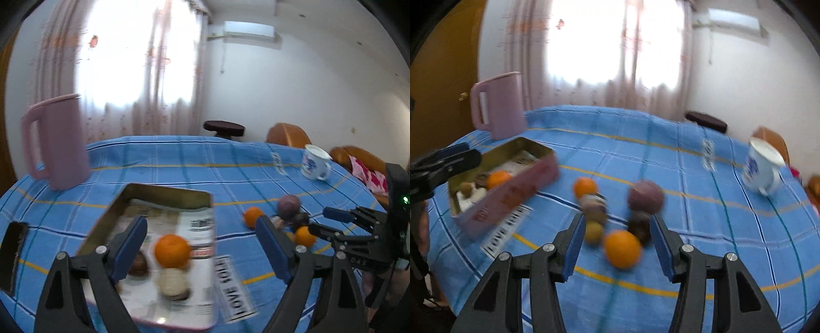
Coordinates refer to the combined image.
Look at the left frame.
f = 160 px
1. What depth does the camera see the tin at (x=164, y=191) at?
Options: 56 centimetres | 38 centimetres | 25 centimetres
25 centimetres
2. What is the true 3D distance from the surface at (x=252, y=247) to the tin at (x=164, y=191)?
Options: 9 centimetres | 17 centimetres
17 centimetres
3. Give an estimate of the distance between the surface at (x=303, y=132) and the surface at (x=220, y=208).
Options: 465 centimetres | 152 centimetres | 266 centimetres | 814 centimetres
152 centimetres
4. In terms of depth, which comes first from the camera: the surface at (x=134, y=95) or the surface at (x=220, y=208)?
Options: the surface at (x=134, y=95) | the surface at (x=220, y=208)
the surface at (x=220, y=208)
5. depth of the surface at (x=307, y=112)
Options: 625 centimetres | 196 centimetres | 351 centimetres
196 centimetres
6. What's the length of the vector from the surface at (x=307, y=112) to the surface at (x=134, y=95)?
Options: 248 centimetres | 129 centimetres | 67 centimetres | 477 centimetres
248 centimetres
